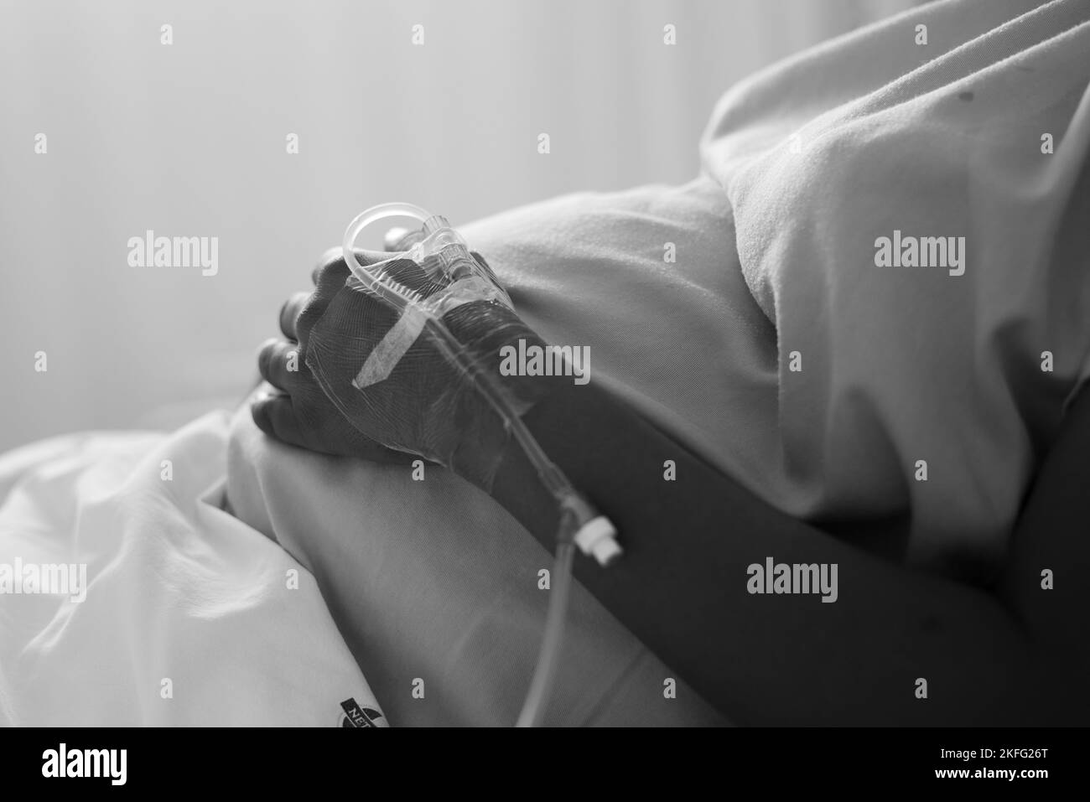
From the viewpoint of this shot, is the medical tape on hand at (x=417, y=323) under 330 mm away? no
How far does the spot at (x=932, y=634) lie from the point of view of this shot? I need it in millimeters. 563 mm
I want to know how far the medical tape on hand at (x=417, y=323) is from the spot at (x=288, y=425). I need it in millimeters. 100 mm
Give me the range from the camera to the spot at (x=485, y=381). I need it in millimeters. 590 mm
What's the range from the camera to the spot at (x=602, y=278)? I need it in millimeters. 685 mm
